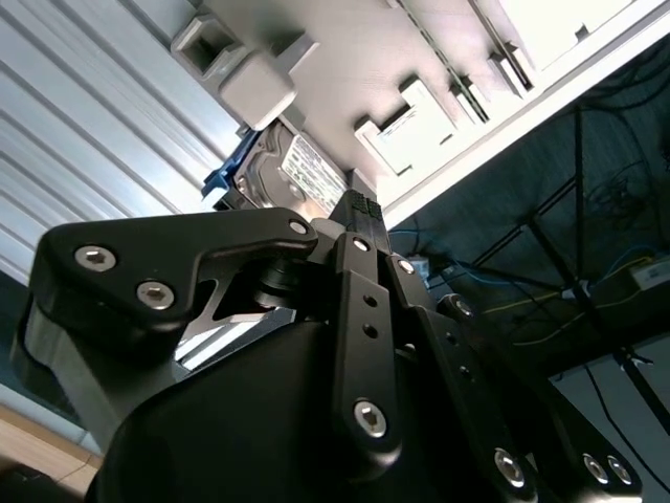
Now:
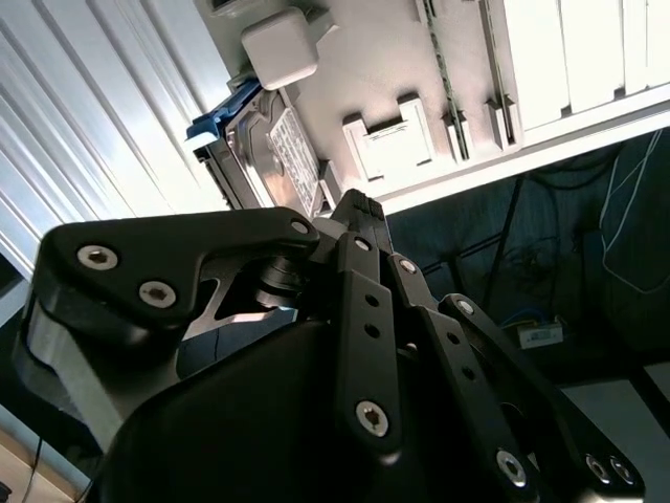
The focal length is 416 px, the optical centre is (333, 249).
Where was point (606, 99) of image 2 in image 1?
[623, 4]
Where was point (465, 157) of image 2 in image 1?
[485, 120]
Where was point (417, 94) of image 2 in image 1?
[416, 76]
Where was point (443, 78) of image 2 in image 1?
[435, 51]
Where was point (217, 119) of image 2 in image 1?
[223, 173]
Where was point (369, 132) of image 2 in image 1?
[381, 129]
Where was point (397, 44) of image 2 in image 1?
[379, 37]
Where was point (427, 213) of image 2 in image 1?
[488, 181]
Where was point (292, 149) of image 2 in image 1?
[310, 172]
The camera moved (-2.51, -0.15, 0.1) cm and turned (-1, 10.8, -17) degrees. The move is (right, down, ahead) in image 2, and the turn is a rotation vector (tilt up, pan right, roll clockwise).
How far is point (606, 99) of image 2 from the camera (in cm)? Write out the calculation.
Match in image 1: (623, 4)
Lens distortion: small
Corrected for the turn = (623, 4) rotated by (1, -10.8, 17) degrees = (573, 98)
Parallax in x = 573 - 606 = -33 px
Pixels from centre = 573 - 333 = 240 px
Depth = (focal length · move right - pixels from centre · move ahead) / parallax = (416 · (-2.51) - 240 · 0.1) / (-33) = (-1044.16 - 24) / (-33) = -1068.16 / (-33) = 32.4 cm
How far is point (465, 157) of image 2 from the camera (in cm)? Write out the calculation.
Match in image 1: (485, 120)
Lens distortion: small
Corrected for the turn = (485, 120) rotated by (1, -10.8, 17) degrees = (432, 156)
Parallax in x = 432 - 465 = -33 px
Pixels from centre = 432 - 333 = 99 px
Depth = (focal length · move right - pixels from centre · move ahead) / parallax = (416 · (-2.51) - 99 · 0.1) / (-33) = (-1044.16 - 9.9) / (-33) = -1054.06 / (-33) = 31.9 cm
